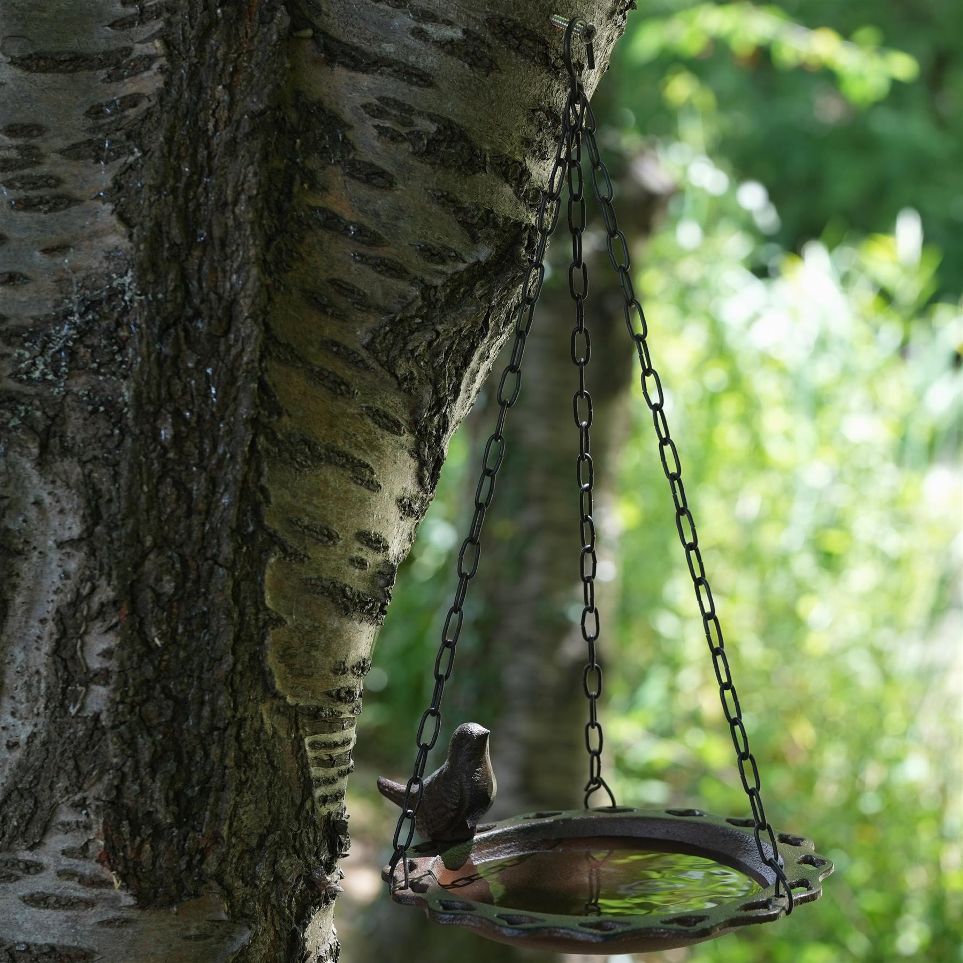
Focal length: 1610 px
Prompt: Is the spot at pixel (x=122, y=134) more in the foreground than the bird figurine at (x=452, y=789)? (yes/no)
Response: yes

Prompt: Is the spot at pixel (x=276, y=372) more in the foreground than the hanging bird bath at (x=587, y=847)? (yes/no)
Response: yes

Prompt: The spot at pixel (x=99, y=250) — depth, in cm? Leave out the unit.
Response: 76.4

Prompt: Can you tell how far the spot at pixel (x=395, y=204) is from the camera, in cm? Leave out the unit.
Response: 80.0

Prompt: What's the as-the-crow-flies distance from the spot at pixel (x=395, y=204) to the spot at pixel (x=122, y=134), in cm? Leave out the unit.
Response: 13.5

